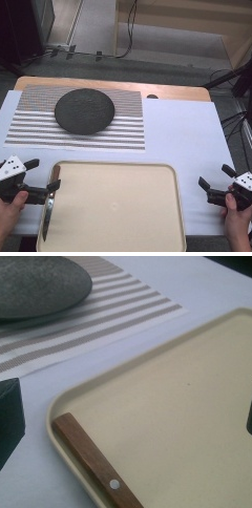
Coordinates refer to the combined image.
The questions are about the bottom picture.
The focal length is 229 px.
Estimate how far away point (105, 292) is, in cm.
34.7
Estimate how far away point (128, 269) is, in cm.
43.6
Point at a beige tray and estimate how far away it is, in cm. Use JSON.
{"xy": [205, 408], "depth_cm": 21.5}
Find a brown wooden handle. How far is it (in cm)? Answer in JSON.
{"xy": [92, 462], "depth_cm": 14.6}
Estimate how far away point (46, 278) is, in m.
0.325
